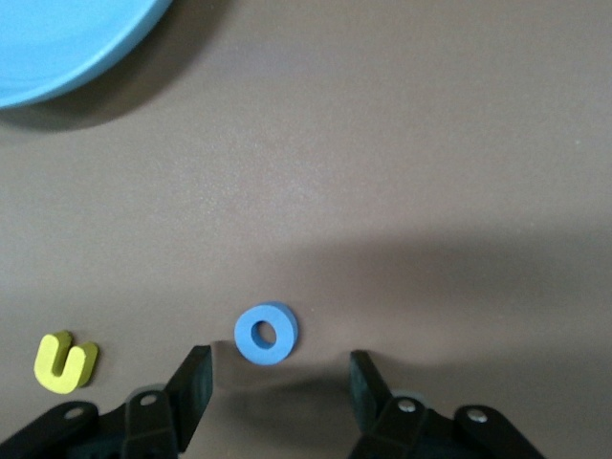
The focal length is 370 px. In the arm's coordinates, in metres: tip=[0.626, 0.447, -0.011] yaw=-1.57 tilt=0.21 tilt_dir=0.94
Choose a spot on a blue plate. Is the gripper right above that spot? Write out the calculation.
Blue plate: at (58, 43)
Spot straight below the gripper: (284, 365)
Gap right in the image: about -0.097 m
Gap up in the image: about 0.144 m
Image right, in the arm's axes = (cos(yaw), sin(yaw)) = (cos(-1.57), sin(-1.57)) = (0.001, -1.000)
Image up, in the arm's axes = (-sin(yaw), cos(yaw)) = (1.000, 0.001)
Move = gap right * image right + gap up * image up = -0.097 * (0.001, -1.000) + 0.144 * (1.000, 0.001) = (0.144, 0.097) m
Target = tip + move = (0.626, 0.447) + (0.144, 0.097) = (0.770, 0.544) m
Length of the move = sqrt(0.144^2 + 0.097^2) = 0.174 m
Lined up (within 0.02 m)? 0.174 >= 0.02, so no
